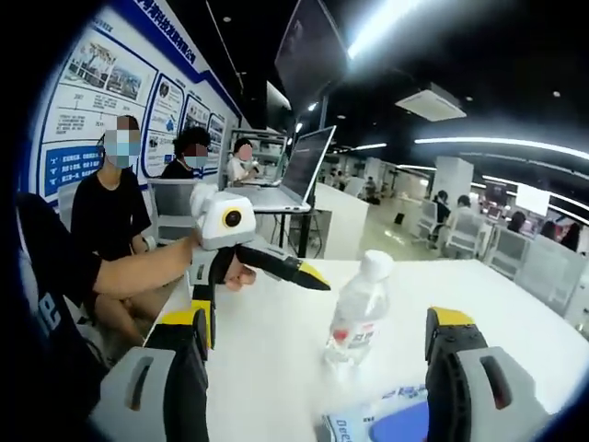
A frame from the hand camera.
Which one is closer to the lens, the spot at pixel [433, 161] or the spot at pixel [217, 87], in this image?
spot at pixel [217, 87]
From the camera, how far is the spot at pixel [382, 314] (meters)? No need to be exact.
0.2
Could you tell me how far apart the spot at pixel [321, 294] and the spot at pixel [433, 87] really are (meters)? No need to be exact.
3.1
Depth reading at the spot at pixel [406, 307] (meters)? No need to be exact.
0.4
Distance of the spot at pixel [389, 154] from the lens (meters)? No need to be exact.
5.0
